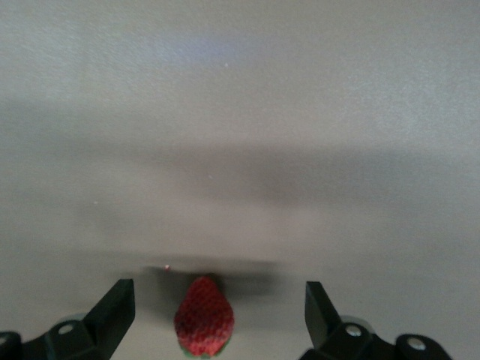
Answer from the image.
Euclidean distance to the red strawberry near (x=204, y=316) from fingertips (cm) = 2.1
